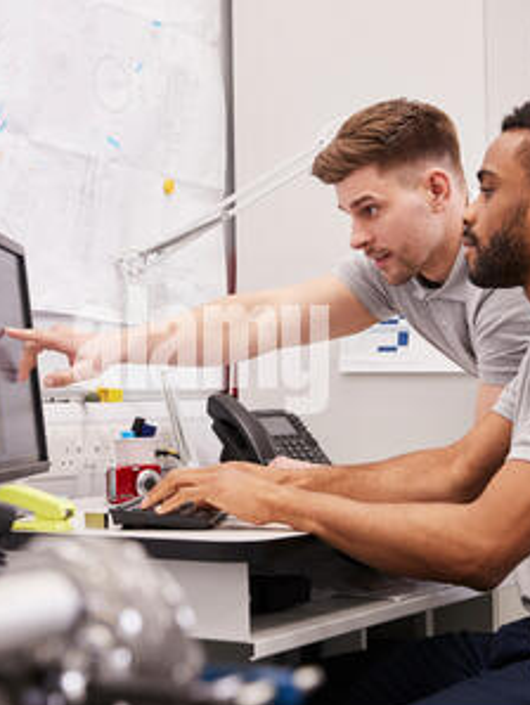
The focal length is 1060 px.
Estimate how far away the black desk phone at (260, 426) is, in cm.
184.7
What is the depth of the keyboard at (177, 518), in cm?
144.2
